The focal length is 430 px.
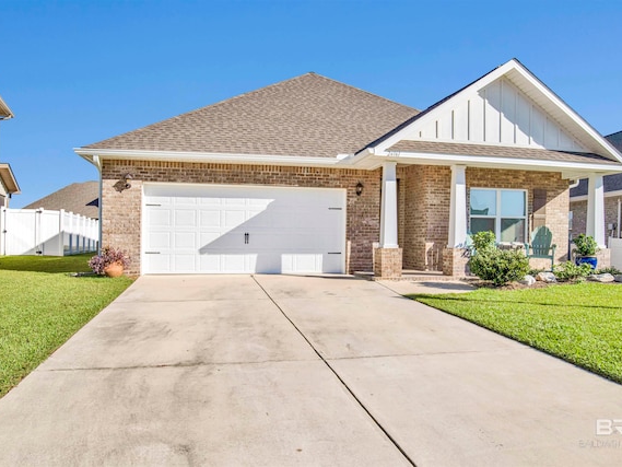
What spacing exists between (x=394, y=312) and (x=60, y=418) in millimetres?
4750

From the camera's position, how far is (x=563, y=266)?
1070 centimetres

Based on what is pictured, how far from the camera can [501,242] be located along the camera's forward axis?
11.9 meters

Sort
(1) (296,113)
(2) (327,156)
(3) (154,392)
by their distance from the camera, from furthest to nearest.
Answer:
(1) (296,113) → (2) (327,156) → (3) (154,392)

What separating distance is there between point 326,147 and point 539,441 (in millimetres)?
9676

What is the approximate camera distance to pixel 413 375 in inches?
152

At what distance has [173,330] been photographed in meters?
5.41

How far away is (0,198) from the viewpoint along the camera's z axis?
66.0ft

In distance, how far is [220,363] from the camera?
417 cm

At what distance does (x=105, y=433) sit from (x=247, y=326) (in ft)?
9.56

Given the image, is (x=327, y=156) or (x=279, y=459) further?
(x=327, y=156)

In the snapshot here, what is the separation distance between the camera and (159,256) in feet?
36.1

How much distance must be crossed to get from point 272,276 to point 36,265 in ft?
26.2

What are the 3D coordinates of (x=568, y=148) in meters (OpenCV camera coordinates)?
(6.96, -2.30, 11.50)

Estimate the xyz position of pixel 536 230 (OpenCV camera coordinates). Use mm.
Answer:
(6327, -94, 11997)

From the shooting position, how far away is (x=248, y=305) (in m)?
7.04

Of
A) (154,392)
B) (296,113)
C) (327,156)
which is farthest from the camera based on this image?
(296,113)

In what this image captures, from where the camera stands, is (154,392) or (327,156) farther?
(327,156)

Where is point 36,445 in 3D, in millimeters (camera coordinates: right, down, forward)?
(-1640, 1268, 2612)

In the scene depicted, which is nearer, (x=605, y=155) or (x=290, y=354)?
(x=290, y=354)

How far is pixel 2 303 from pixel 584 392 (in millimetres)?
7783

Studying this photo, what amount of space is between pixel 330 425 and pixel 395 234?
25.5ft

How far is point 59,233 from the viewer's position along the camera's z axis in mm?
18253
